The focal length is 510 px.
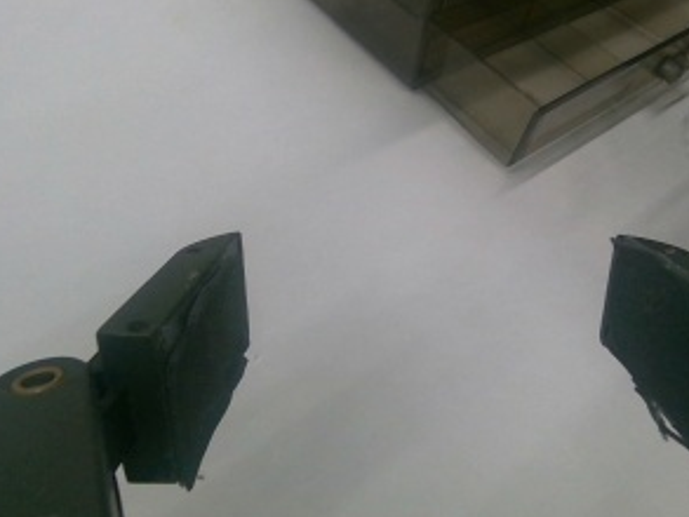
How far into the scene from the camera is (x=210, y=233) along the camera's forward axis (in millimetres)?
186

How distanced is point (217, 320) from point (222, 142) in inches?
5.62

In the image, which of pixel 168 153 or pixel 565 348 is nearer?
pixel 565 348

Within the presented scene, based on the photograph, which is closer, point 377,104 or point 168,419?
point 168,419

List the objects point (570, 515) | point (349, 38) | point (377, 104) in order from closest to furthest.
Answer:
point (570, 515) < point (377, 104) < point (349, 38)

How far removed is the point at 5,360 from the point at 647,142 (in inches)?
10.62

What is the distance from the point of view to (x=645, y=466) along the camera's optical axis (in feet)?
0.489

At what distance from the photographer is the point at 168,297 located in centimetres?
7.5

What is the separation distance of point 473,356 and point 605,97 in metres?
0.141

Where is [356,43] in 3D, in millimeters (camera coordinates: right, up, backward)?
(6, 108, -256)

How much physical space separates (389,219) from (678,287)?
125 mm

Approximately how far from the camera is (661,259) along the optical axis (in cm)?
8.1

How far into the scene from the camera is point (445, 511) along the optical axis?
139 millimetres

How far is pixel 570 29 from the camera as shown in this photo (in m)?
0.276

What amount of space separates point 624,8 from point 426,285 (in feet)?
0.798

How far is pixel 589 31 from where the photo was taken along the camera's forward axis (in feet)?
0.908

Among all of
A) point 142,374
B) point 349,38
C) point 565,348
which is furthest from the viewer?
point 349,38

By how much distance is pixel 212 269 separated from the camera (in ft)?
0.276

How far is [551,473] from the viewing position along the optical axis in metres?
0.146

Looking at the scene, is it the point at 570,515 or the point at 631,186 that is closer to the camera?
the point at 570,515

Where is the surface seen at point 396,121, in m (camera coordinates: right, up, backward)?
(0.023, 0.061, -0.227)

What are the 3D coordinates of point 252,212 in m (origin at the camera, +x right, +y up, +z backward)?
(-0.034, 0.017, -0.193)

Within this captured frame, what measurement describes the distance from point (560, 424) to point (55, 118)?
0.222 meters
